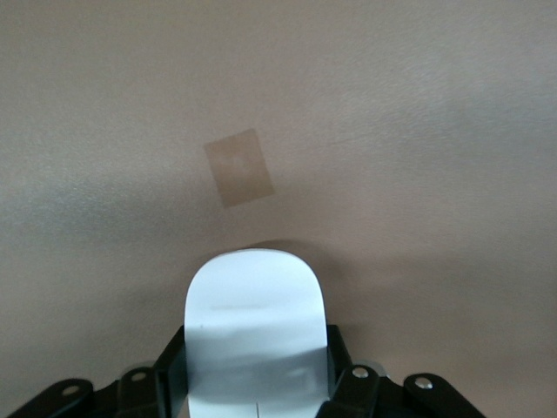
Q1. Estimate depth: the surface at <315, 223>.
A1. around 15.3 cm

Q2. The surface at <218, 270> — depth?
A2. around 14.1 cm

Q3. Taking depth into account, what's the distance between the surface at <218, 270> and the mouse located at <253, 330>?
A3. around 2.9 cm

Q4. From the surface at <20, 119>, how far is the surface at <188, 88>?
A4. around 7.7 cm

Q5. Give me the range from the camera to the mouse located at <253, 330>.
A5. around 13.9 cm

